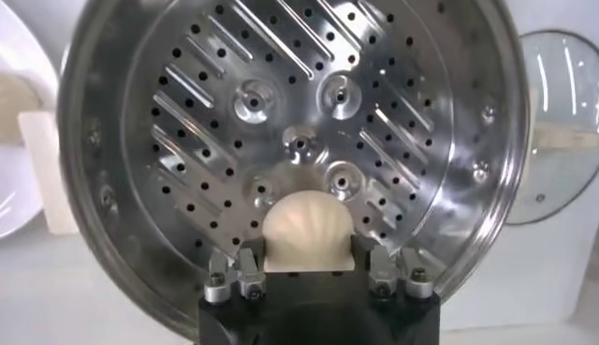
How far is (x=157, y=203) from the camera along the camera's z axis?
260 millimetres

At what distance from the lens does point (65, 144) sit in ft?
0.57

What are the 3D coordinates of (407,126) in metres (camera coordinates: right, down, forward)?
(0.096, -0.047, 0.278)

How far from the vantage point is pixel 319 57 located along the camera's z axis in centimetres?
25.1

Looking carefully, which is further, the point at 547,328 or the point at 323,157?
the point at 547,328

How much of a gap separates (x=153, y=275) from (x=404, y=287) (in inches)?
6.95

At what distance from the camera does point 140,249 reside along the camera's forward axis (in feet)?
0.76

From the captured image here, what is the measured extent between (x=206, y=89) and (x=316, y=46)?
0.10 m

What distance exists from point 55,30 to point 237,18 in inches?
9.97

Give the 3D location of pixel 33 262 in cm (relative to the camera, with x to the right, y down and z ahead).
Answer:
(-35.0, 10.9, 39.9)

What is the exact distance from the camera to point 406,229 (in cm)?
29.6

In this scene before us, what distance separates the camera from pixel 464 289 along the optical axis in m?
0.53

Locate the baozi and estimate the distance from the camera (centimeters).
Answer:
(309, 228), 23.0 centimeters

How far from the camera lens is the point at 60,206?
20.4 cm

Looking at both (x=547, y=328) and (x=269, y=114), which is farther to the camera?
(x=547, y=328)

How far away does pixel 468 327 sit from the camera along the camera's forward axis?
1.799 ft

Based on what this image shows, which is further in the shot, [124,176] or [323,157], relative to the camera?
[323,157]

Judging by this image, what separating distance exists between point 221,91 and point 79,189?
4.74 inches
